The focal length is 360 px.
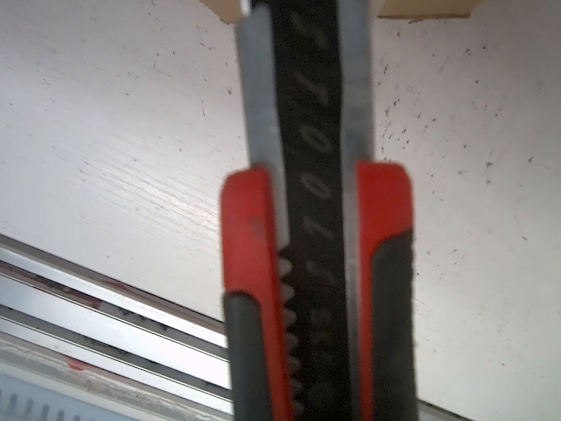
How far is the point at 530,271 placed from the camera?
0.217m

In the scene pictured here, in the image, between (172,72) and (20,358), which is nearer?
(172,72)

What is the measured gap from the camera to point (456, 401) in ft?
0.802

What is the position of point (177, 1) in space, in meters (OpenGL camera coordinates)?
(-0.051, 0.101, -0.212)

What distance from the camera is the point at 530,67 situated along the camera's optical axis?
193mm

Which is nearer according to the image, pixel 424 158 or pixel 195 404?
pixel 424 158

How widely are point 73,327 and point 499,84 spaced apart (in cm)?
30.7

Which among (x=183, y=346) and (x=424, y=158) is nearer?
(x=424, y=158)

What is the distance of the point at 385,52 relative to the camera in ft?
0.664

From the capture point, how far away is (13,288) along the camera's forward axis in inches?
10.41

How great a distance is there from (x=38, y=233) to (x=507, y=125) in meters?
0.293

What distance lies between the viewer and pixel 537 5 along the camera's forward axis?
0.186 meters

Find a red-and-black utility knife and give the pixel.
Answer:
[315,222]

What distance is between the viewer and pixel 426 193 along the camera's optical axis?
0.707 ft

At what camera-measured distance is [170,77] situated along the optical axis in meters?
0.221

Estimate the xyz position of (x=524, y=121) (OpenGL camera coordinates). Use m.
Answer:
(0.143, 0.049, -0.199)

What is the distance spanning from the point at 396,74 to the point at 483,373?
0.666 ft

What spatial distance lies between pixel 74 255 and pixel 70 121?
78 mm
